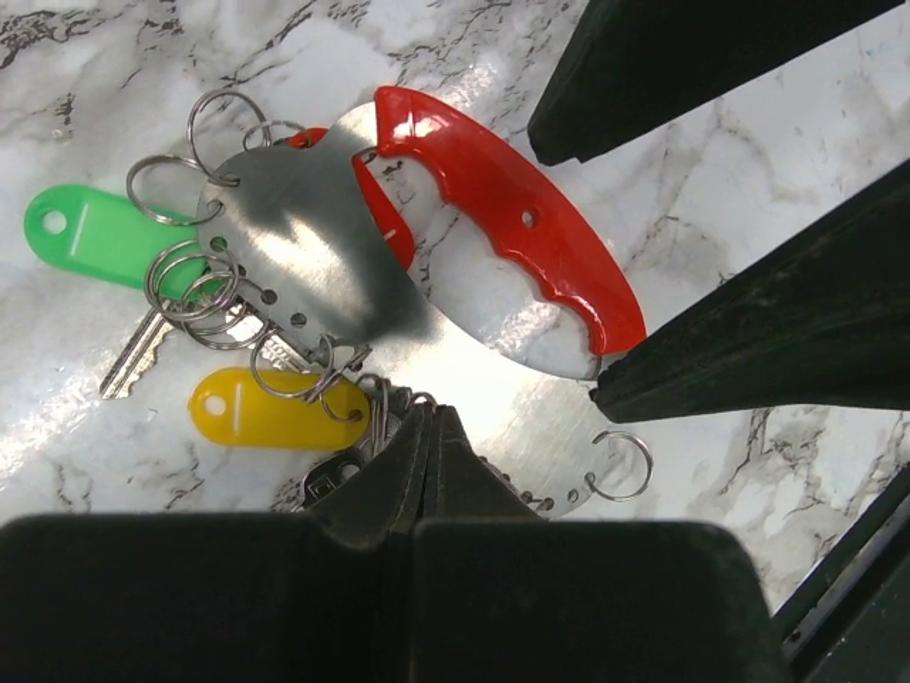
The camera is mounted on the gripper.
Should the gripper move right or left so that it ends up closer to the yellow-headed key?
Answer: left
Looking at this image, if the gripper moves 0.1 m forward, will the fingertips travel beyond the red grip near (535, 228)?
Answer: yes
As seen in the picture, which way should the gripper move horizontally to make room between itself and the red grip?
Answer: left
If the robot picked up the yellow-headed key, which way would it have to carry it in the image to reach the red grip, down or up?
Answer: up
